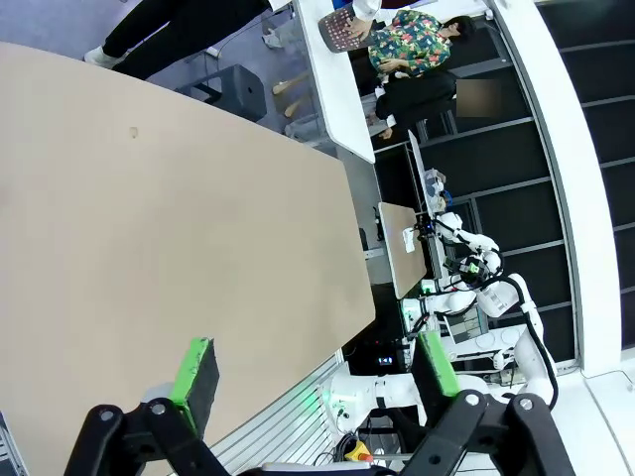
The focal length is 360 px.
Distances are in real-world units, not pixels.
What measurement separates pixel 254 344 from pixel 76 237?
0.381 meters

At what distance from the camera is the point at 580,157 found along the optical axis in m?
3.565

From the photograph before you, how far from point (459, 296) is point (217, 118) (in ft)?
6.003

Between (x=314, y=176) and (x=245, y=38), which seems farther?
(x=245, y=38)

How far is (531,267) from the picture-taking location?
4.139 m

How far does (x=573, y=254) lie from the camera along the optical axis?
376.6cm

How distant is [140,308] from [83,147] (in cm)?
23.0

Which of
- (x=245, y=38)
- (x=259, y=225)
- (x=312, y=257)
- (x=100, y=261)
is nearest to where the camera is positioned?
(x=100, y=261)

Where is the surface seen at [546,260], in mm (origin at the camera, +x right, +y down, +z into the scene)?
(2997, 216, 4040)

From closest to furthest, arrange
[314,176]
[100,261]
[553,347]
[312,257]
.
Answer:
[100,261], [312,257], [314,176], [553,347]

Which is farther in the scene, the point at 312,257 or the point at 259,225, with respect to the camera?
the point at 312,257

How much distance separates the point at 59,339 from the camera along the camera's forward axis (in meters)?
0.322

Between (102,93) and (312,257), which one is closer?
(102,93)

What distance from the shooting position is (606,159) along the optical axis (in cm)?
341.0

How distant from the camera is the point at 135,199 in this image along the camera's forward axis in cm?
46.6

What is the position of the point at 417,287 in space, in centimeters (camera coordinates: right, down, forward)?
(75.3, 32.4, 261.1)

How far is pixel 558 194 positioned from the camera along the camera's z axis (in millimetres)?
3864

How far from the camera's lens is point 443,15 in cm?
378.3

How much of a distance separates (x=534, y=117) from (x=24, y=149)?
195.14 inches

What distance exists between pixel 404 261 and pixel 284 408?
1.615 metres

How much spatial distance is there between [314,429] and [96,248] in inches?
34.59

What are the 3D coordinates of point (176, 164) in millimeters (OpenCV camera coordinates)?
(-230, -130, 551)

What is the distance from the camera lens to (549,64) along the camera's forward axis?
11.646 ft
